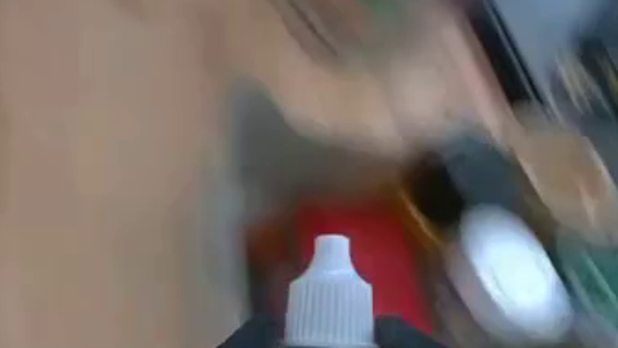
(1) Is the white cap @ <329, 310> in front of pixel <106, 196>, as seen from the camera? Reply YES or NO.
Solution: YES
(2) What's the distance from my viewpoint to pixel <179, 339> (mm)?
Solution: 268mm
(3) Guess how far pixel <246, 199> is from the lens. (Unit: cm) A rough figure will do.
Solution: 33cm
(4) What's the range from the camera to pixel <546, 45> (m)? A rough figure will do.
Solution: 2.60m
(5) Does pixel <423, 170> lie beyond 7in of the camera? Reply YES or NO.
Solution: YES
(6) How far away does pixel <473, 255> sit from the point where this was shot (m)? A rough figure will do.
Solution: 0.23m
